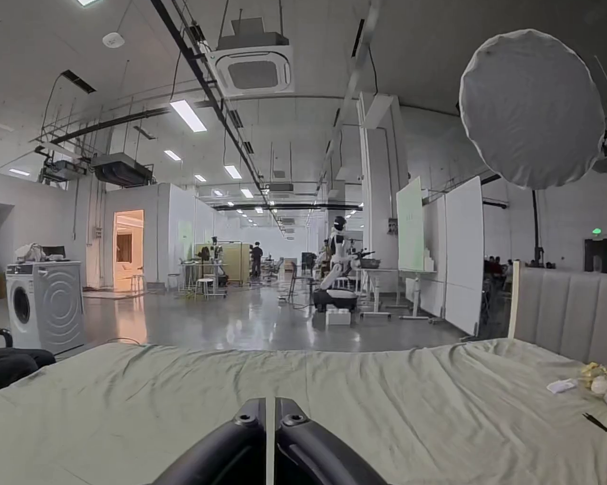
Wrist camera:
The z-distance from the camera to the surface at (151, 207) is 656.1 cm.
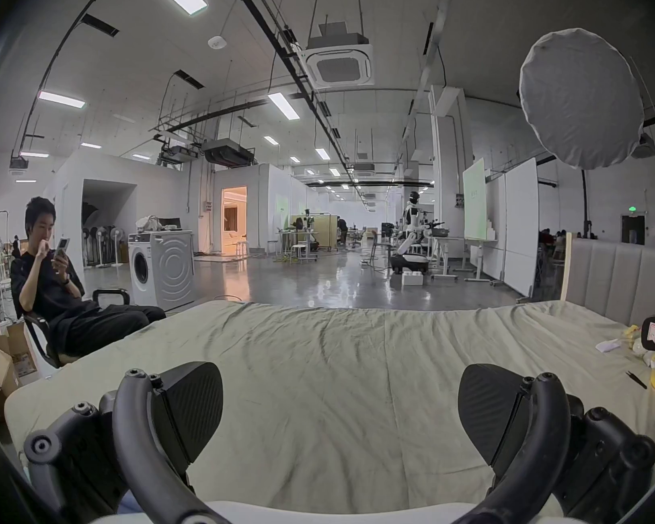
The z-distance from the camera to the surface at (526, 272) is 214.1 cm.
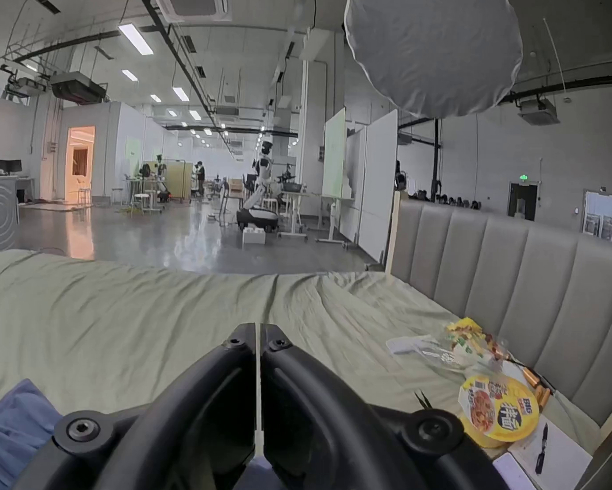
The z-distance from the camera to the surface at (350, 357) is 55.5 cm.
